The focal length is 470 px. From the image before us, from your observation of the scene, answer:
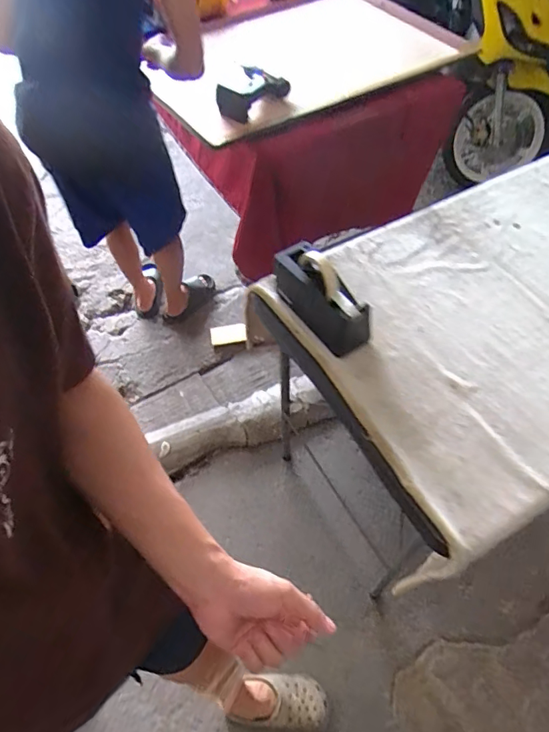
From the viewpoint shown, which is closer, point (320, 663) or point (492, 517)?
point (492, 517)

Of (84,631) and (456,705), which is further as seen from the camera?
(456,705)

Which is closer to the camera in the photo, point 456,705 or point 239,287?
point 456,705

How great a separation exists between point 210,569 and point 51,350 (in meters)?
0.255

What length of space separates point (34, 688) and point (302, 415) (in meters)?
1.213

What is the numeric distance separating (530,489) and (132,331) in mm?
1467

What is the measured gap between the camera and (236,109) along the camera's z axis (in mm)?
1272

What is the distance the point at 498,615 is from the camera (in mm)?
1246

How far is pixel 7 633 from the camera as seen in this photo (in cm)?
35.0

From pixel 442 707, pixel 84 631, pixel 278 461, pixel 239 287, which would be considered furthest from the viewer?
pixel 239 287

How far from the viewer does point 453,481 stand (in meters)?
0.703

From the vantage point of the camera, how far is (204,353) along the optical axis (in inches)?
68.26

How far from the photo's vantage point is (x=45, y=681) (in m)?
0.384

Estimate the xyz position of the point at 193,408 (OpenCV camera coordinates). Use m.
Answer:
(-0.273, 0.142, 1.595)

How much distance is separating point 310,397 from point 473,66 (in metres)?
1.413

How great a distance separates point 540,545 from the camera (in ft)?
4.311

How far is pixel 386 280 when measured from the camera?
0.939 m

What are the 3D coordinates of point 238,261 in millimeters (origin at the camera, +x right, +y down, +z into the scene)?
(-120, -344, 1564)

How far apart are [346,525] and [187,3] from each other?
4.415ft

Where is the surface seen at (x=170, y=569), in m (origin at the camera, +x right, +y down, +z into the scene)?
(-0.094, 0.185, 0.432)

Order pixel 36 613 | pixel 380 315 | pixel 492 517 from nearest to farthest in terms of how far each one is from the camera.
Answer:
pixel 36 613
pixel 492 517
pixel 380 315

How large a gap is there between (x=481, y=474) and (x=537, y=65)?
1997 mm

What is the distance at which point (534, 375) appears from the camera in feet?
2.635
